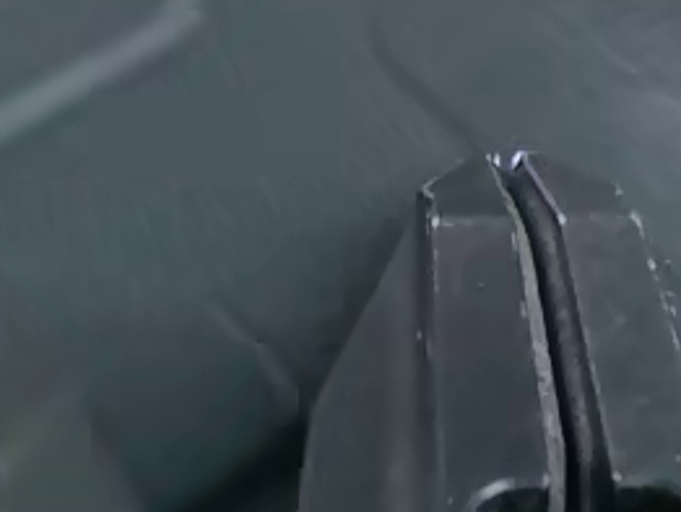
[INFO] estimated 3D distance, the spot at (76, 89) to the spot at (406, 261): 5.7 centimetres
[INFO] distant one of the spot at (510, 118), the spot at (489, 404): the spot at (510, 118)
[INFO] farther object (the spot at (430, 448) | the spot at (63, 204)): the spot at (63, 204)
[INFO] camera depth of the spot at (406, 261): 7.9 centimetres
